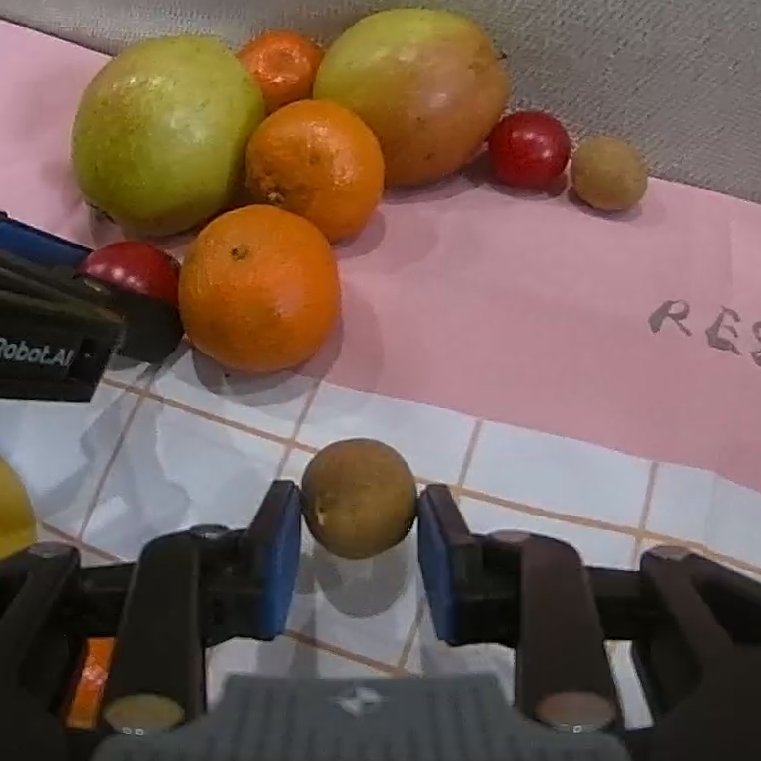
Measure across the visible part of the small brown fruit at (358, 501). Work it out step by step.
True span ≈ 2.4 cm
Edges: (358, 438), (358, 560)
Apparent span = 560 - 438 = 122 px
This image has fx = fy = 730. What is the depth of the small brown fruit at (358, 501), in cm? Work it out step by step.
Depth = focal length · true span / apparent span = 730 · 2.4 / 122 = 14.4 cm
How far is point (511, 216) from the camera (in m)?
0.24
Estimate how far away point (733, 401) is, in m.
0.19
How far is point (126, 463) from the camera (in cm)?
19.5
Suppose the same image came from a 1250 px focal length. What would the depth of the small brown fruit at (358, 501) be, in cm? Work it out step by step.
Depth = focal length · true span / apparent span = 1250 · 2.4 / 122 = 24.6 cm
